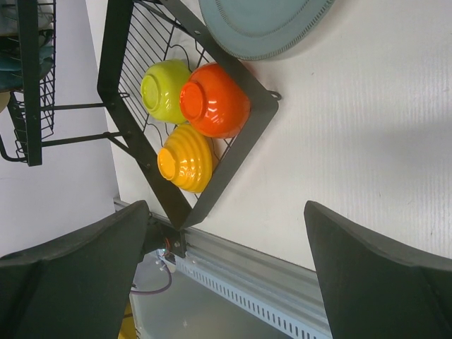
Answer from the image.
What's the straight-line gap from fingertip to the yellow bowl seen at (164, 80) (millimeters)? 341 millimetres.
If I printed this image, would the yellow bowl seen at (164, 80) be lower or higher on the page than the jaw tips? Higher.
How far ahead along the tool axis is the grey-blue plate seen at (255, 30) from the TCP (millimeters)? 262 millimetres.
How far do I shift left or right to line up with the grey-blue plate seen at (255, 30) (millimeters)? Right by 36 millimetres.
